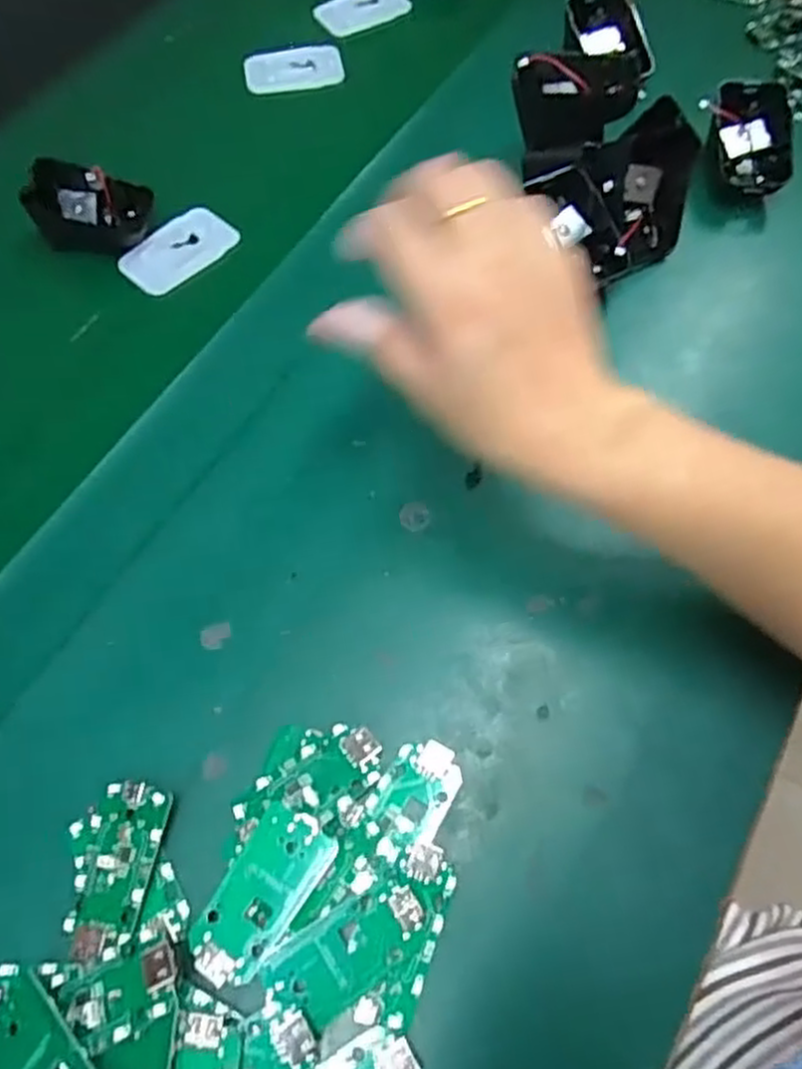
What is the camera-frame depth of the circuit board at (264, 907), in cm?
28.6
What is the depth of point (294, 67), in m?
0.53
